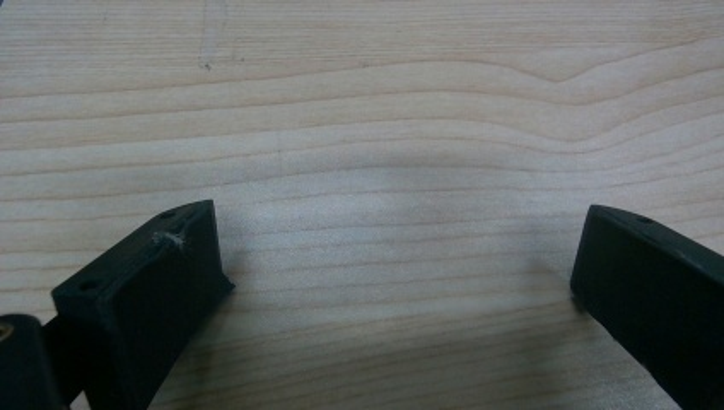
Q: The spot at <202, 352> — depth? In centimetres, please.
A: 9.0 cm, roughly.
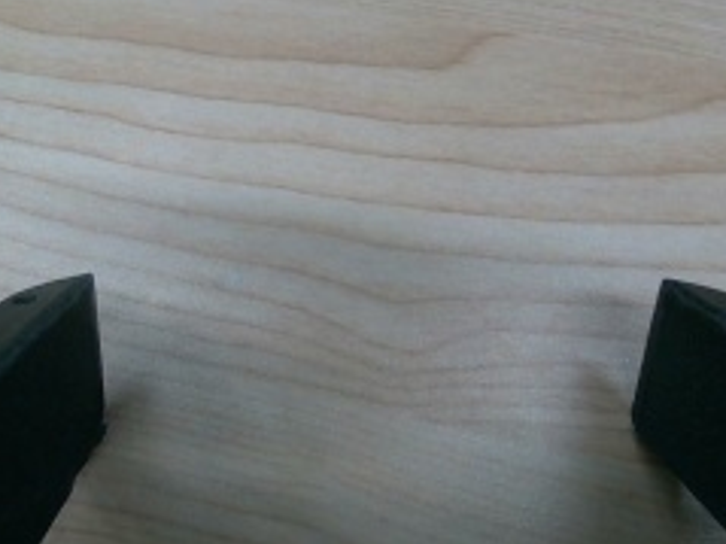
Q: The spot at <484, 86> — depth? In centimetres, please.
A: 13.6 cm, roughly.
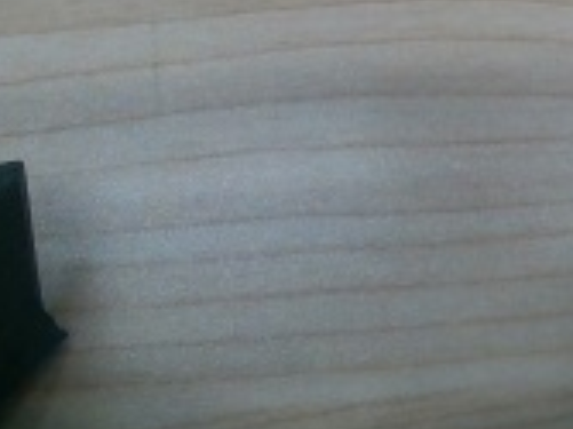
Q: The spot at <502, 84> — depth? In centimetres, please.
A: 11.0 cm, roughly.
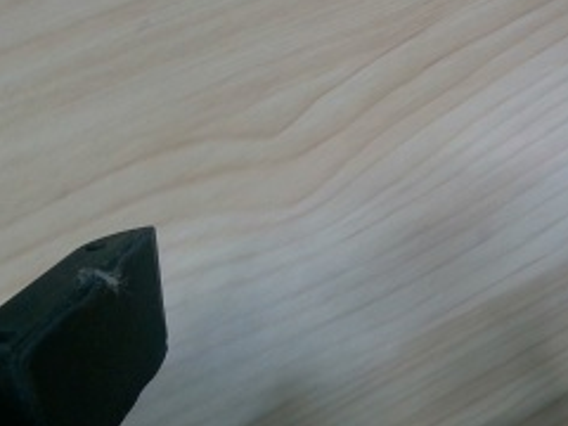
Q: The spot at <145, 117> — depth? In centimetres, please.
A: 17.2 cm, roughly.
